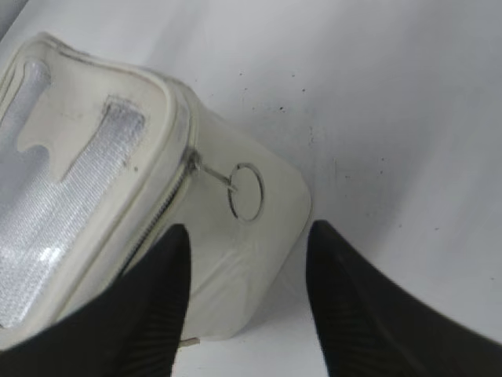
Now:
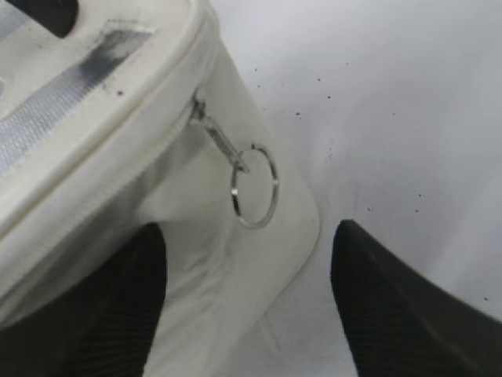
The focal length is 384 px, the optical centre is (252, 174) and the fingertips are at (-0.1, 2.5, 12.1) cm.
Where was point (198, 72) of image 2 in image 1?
[180, 145]
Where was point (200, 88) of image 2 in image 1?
[187, 150]
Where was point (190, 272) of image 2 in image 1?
[214, 266]
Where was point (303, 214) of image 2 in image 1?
[296, 194]
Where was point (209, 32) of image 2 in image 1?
[182, 116]
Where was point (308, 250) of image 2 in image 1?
[305, 218]
